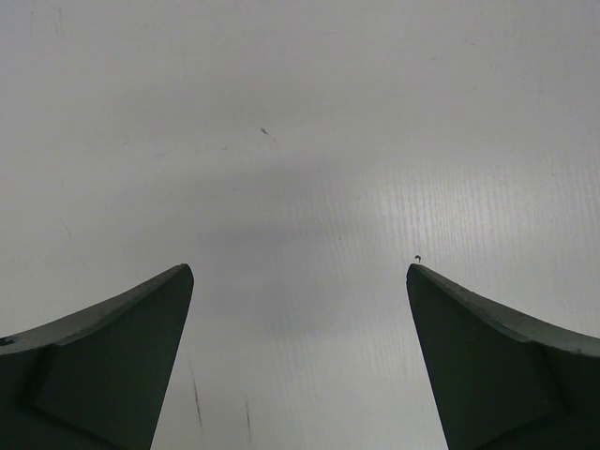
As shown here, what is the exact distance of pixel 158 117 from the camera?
293mm

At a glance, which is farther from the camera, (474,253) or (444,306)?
(474,253)

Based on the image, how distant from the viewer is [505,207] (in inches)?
10.58

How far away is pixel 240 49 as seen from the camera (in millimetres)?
284

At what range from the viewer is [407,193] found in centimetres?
27.6

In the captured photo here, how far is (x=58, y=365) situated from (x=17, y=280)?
316mm

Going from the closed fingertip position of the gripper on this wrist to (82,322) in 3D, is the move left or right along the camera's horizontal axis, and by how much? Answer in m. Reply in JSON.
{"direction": "left", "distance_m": 0.051}

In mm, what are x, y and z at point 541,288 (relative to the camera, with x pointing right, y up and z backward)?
(176, -42, -269)

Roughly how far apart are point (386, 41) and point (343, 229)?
143 millimetres

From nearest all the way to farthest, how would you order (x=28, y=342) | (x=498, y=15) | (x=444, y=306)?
1. (x=28, y=342)
2. (x=444, y=306)
3. (x=498, y=15)

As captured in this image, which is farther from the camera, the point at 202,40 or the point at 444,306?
the point at 202,40

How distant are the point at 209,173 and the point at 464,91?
20.2 centimetres

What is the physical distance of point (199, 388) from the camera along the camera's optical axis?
302mm

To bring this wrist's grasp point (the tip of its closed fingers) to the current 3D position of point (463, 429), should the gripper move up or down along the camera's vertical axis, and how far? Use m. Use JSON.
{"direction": "down", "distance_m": 0.037}

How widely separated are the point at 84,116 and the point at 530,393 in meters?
0.34

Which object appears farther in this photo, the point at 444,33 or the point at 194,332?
the point at 194,332

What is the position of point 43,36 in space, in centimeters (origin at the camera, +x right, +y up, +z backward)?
(-21.4, 16.1, -30.0)

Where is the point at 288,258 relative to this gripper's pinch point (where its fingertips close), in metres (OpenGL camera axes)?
(-0.009, -0.004, -0.138)

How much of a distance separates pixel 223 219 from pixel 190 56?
131 millimetres

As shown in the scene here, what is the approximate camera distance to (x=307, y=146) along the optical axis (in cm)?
28.2

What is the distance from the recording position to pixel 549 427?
6.7cm

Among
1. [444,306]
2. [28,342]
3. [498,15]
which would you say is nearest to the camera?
[28,342]

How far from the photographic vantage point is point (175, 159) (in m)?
0.29

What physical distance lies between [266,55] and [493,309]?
0.834 feet

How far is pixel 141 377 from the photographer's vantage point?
0.341 feet

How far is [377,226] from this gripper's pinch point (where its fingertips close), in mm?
144

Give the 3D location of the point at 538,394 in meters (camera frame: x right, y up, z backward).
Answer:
(0.044, -0.030, -0.067)
